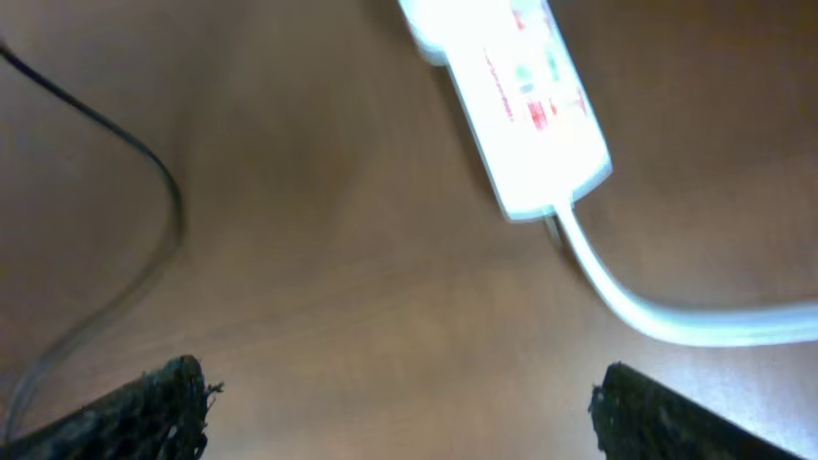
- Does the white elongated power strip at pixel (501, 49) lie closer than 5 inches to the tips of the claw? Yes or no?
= no
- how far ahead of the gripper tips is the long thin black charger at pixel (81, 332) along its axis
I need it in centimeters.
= 15.9
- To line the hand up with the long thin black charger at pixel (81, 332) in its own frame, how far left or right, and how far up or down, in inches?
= left by 9.0 / down by 4.6
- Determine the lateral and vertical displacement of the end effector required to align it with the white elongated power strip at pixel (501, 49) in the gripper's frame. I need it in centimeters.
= right by 5.3 / up by 6.7
